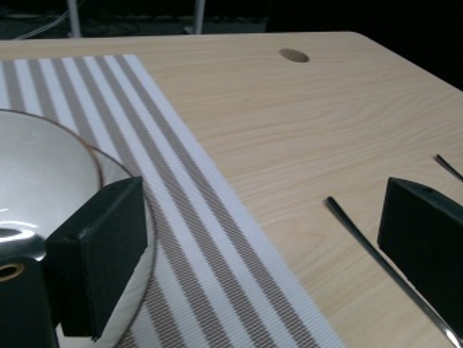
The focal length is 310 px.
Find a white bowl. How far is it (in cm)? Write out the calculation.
Location: (15, 176)
Edge pixels: (15, 112), (15, 228)
Span in the image = 228 - 112 = 116 px
True span ~ 6.2 cm
Depth = focal length * true span / span in the image = 310 * 6.2 / 116 = 16.6 cm
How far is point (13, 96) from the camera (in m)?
0.29
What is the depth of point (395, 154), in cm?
34.6
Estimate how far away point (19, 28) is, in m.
1.70
